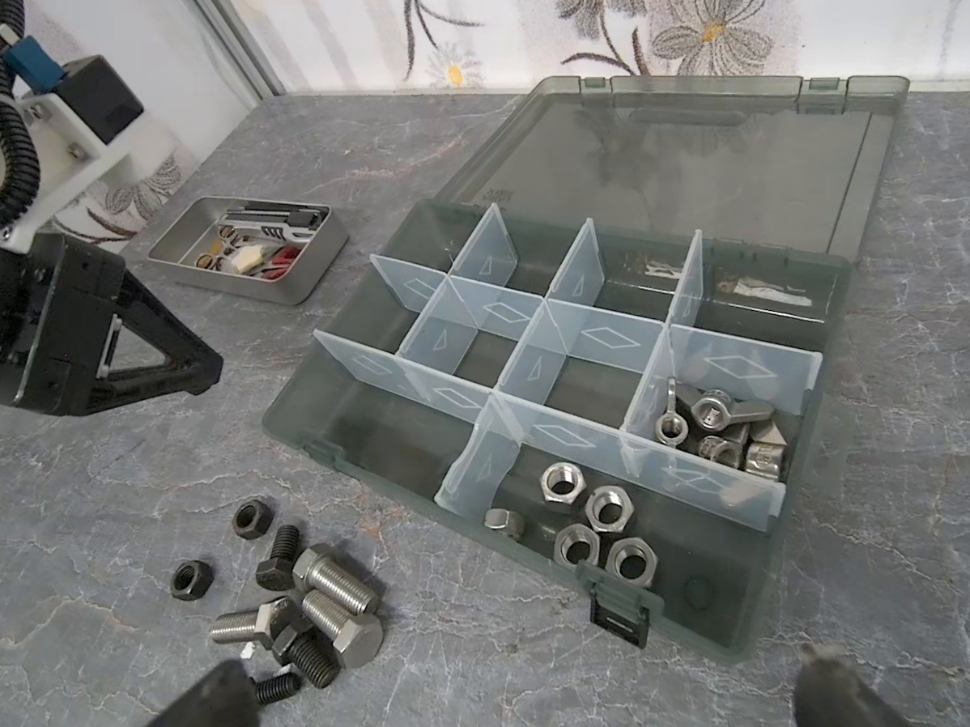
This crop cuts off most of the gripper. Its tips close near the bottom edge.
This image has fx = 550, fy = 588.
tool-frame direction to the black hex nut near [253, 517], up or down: down
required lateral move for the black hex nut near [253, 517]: left
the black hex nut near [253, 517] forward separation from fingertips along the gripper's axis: 22.8 cm
